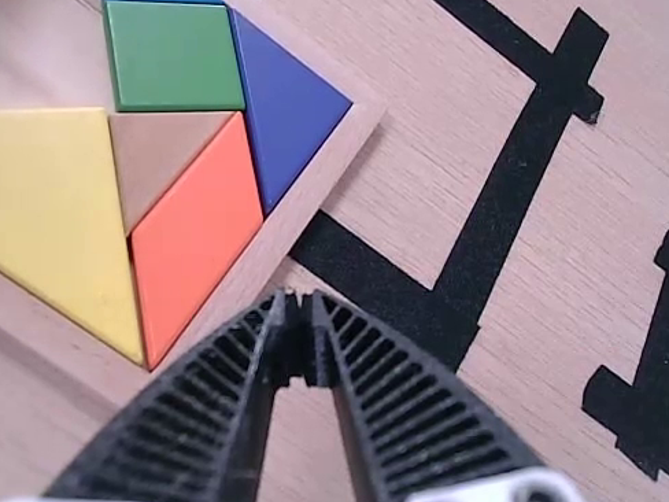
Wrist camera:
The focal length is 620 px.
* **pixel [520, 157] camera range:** 22.7 cm
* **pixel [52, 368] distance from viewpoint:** 15.2 cm
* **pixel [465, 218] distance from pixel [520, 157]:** 3.8 cm
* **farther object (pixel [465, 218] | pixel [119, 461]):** Pixel [465, 218]
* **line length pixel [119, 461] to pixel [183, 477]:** 1.0 cm
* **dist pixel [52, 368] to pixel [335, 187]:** 9.3 cm
